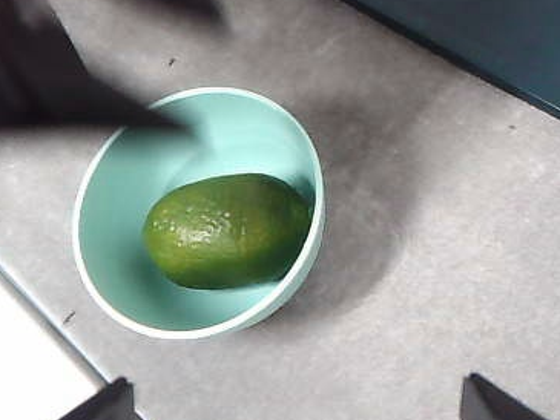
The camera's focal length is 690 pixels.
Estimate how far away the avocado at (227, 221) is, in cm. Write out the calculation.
Real size ≈ 5.3 cm
Endpoints: (227, 175), (227, 288)
Size in pixels = 288 - 175 = 113 px
Distance from the camera = focal length * real size / size in pixels = 690 * 5.3 / 113 = 32.4 cm
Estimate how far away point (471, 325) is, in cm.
31.2
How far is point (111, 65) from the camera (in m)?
0.42
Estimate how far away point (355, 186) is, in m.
0.35
